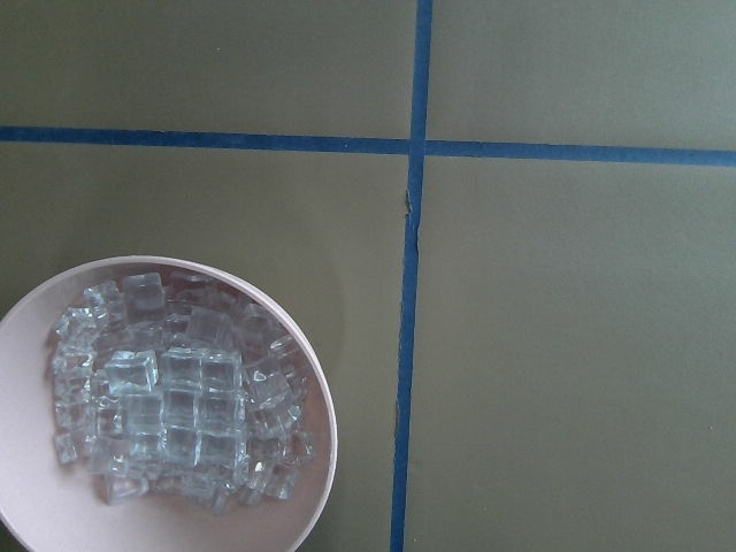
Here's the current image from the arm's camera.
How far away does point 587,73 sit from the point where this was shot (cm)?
35 cm.

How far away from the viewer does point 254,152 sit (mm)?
361 mm.

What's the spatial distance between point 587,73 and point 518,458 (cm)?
27 cm.

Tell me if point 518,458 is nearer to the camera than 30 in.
Yes.

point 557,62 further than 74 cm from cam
No.

